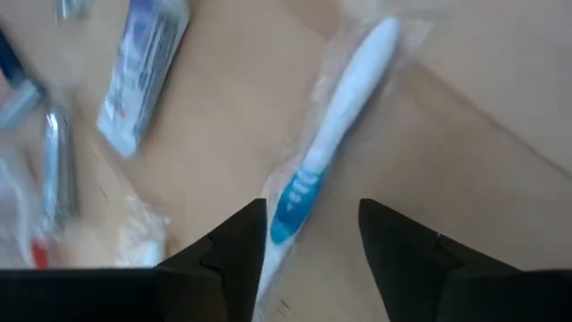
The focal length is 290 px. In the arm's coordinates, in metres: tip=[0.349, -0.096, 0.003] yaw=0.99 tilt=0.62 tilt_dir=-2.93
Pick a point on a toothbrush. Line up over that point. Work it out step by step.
Toothbrush: at (370, 61)
Spot straight below the gripper: (324, 212)
Offset right in the picture ≈ 0.022 m
Offset up in the picture ≈ 0.055 m
Picture right, in the arm's axes = (cos(yaw), sin(yaw)) = (cos(0.99), sin(0.99)) = (0.549, 0.836)
Picture up, in the arm's axes = (-sin(yaw), cos(yaw)) = (-0.836, 0.549)
Move = offset right * picture right + offset up * picture up = 0.022 * (0.549, 0.836) + 0.055 * (-0.836, 0.549) = (-0.034, 0.049) m
New position = tip + move = (0.349, -0.096) + (-0.034, 0.049) = (0.315, -0.047) m
Distance to move = sqrt((-0.034)^2 + 0.049^2) = 0.060 m
Lined up to begin with (within 0.02 m)? 0.060 >= 0.02, so no
